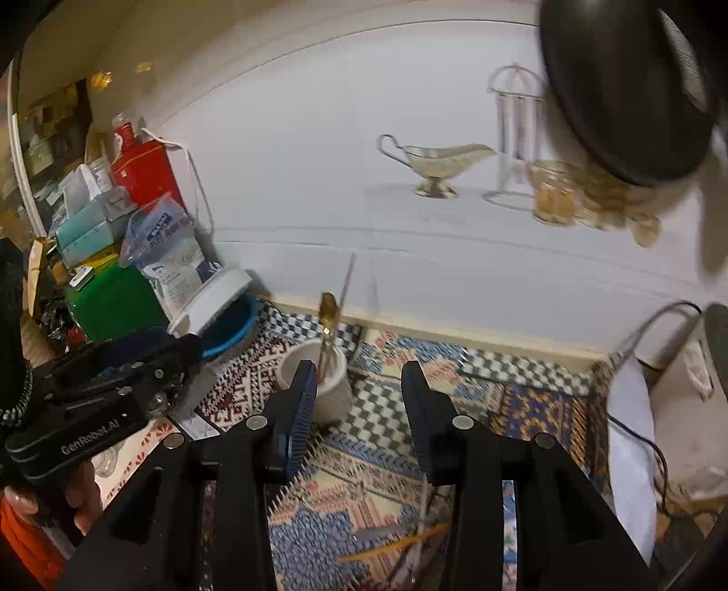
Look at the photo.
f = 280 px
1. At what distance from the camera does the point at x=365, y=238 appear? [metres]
0.393 m
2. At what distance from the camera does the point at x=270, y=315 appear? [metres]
0.556 m
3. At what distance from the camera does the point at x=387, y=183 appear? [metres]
0.326 m
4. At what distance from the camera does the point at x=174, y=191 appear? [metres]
0.478 m
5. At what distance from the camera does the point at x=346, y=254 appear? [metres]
0.426 m
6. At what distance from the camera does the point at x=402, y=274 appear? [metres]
0.405 m
